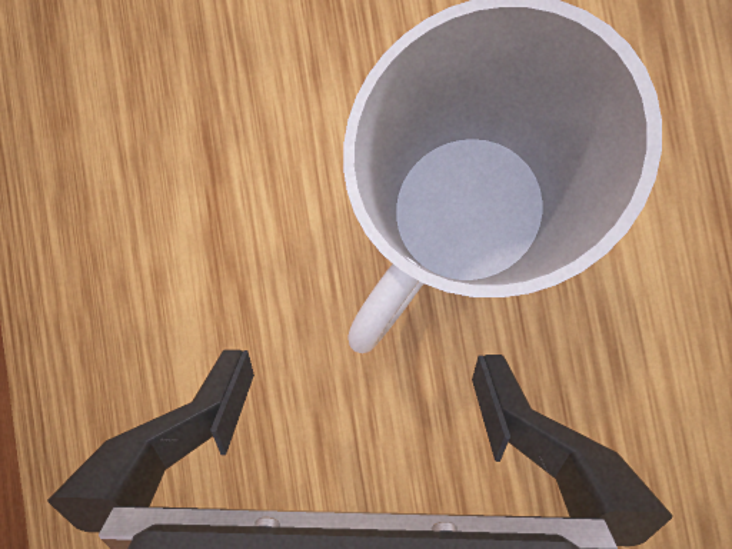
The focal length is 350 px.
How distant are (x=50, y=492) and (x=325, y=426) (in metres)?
0.20

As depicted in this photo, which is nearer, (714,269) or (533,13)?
(533,13)

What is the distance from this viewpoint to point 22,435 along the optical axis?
0.787ft

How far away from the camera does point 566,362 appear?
167mm

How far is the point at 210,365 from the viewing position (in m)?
0.21

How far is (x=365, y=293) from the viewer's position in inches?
7.42

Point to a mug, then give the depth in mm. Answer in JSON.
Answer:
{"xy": [498, 153], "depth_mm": 170}

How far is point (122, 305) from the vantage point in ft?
0.73

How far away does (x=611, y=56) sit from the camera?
0.275 ft

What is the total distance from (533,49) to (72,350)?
29.6 cm

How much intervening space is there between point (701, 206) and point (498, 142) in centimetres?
9.2

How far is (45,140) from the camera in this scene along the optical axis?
9.27 inches

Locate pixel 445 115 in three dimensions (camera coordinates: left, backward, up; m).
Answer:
(-0.032, -0.143, 0.065)

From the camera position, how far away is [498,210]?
0.558 feet

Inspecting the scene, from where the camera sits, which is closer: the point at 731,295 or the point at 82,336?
the point at 731,295

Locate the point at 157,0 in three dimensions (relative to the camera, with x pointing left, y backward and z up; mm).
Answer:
(128, -216, 168)

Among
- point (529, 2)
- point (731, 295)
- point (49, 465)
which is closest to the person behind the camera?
point (529, 2)

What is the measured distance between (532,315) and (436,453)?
0.09 metres
